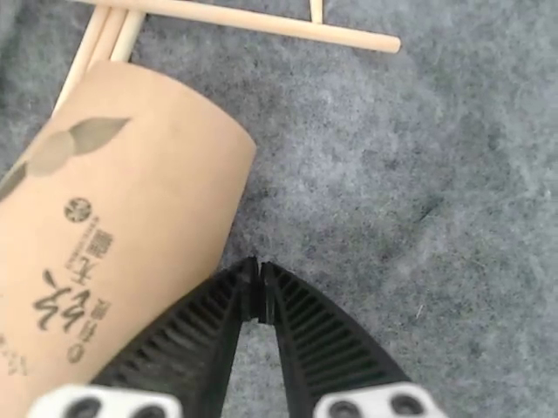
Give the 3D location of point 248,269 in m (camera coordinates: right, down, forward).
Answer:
(-0.013, 0.019, 0.124)

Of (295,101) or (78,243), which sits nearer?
(78,243)

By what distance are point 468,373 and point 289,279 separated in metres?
0.09

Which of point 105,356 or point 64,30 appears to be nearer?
point 105,356

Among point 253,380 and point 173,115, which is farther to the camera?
point 253,380

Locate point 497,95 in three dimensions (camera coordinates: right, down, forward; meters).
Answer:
(0.083, -0.045, 0.156)

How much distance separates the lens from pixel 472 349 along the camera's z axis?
0.15m

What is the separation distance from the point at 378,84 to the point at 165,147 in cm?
8.9

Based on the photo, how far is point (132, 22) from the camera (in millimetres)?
143

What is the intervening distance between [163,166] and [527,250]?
0.14m

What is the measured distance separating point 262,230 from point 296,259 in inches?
0.67

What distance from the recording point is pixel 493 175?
0.16 meters

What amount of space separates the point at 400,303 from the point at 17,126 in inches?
6.15

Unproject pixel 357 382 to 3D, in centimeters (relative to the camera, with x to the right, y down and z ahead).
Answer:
(1.5, 3.7, 8.4)

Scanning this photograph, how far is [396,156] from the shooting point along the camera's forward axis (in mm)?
154

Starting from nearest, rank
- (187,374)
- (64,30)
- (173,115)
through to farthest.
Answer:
1. (187,374)
2. (173,115)
3. (64,30)

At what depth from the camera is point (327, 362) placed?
0.09 metres

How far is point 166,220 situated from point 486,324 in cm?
12.7

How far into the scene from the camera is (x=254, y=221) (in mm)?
150

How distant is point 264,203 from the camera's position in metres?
0.15

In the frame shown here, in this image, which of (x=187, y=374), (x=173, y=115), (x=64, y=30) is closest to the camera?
(x=187, y=374)

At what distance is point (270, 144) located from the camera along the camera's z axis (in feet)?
0.49

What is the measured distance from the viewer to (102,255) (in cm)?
9.9
